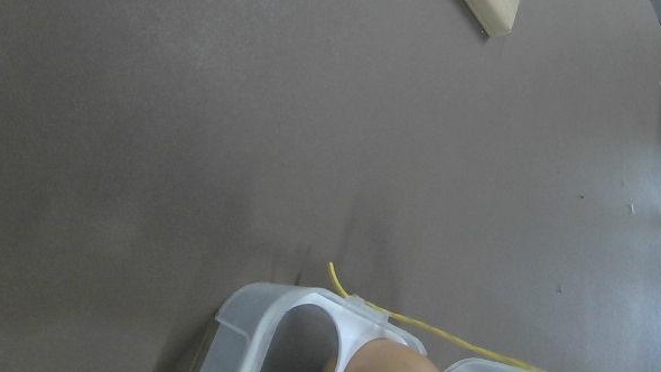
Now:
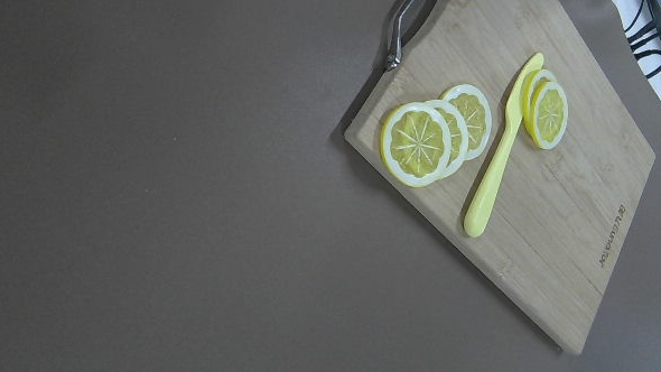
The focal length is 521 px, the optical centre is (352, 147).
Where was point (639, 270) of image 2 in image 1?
out of view
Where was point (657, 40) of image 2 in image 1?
out of view
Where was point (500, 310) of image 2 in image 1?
out of view
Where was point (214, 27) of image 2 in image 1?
out of view
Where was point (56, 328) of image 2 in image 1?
out of view
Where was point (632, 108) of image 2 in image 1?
out of view
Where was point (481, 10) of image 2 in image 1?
out of view
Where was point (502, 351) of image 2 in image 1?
out of view
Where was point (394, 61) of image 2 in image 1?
out of view
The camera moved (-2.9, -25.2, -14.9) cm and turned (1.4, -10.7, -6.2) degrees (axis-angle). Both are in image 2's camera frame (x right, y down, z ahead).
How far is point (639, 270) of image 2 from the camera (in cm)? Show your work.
Same point in image 1: out of view, so can't triangulate
Depth by eye ~ 58.7 cm
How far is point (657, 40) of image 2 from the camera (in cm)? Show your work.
Same point in image 1: out of view, so can't triangulate
Depth by eye ~ 77.1 cm
